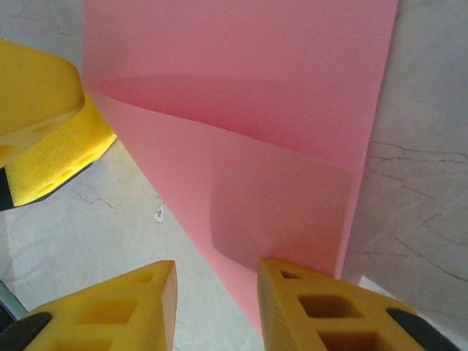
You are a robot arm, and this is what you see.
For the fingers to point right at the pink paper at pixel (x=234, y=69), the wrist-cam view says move up.
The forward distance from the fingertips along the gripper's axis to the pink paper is 4.0 cm.
